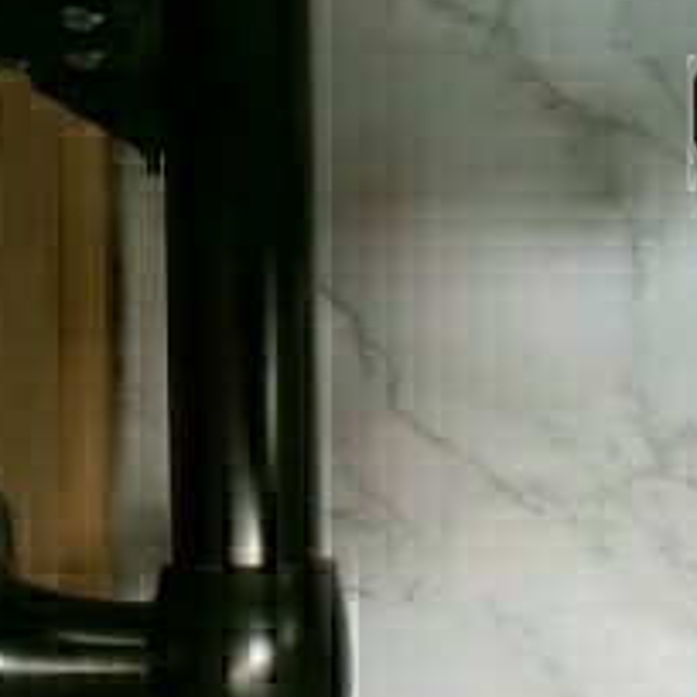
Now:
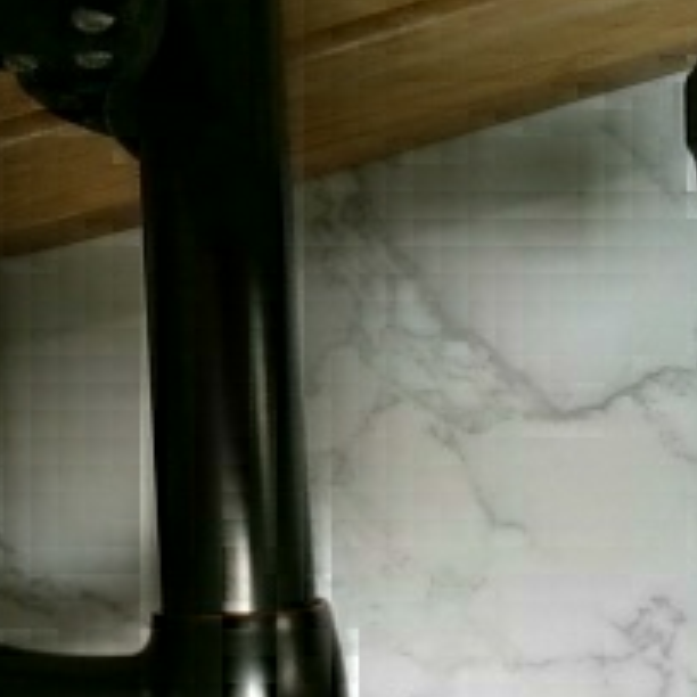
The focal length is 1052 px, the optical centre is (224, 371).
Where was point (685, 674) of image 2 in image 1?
out of view
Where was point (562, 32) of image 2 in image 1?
out of view
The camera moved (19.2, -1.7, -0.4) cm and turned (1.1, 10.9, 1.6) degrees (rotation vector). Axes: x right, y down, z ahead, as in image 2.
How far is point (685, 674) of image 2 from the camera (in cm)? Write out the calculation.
Match in image 1: out of view, so can't triangulate
Depth ≈ 22.7 cm
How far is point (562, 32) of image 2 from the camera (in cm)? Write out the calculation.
Match in image 1: out of view, so can't triangulate
Depth ≈ 22.0 cm
